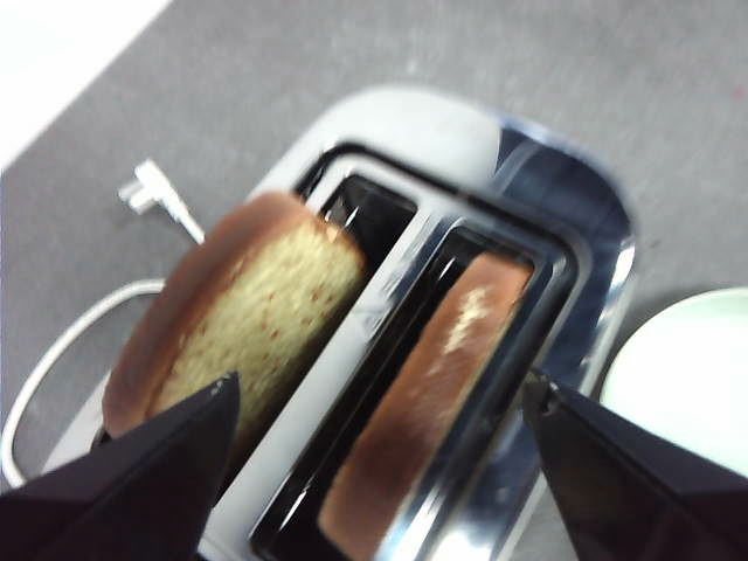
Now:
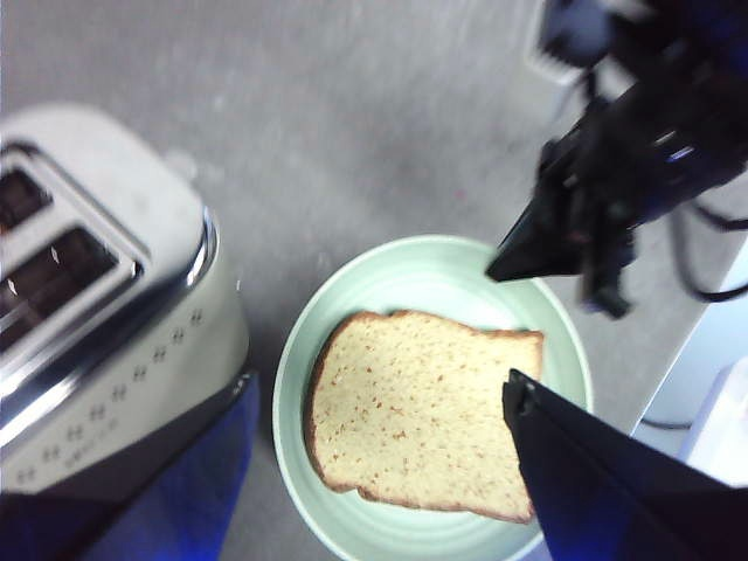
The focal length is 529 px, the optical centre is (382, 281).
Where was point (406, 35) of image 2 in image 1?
out of view
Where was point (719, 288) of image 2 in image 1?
out of view
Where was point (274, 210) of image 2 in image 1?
hidden
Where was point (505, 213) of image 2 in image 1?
out of view
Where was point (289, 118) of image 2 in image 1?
[493, 46]
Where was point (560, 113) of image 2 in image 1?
out of view
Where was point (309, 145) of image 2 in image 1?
[528, 71]
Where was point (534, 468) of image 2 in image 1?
on the gripper
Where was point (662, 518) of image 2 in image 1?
on the gripper
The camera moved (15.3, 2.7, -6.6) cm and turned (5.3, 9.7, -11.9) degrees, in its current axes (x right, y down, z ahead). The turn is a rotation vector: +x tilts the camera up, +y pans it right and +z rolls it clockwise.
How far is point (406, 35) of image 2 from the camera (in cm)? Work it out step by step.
In image 1: out of view, so can't triangulate
Depth by eye ~ 64.8 cm
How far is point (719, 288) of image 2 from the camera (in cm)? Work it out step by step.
In image 1: out of view, so can't triangulate
Depth by eye ~ 52.9 cm
